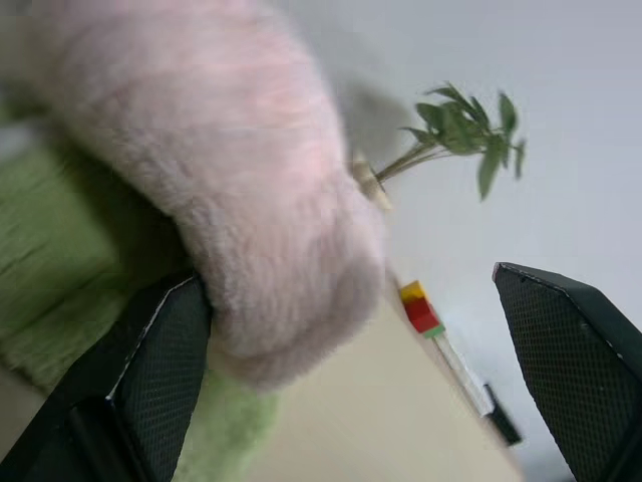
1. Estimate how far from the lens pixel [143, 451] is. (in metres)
~0.062 metres
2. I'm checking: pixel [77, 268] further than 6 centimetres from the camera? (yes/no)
yes
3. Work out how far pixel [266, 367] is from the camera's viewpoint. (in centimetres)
~9.8 centimetres
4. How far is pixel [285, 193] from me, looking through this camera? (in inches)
~3.5 inches
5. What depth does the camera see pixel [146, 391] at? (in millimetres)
~64 millimetres
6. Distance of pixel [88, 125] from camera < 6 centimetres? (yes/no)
no
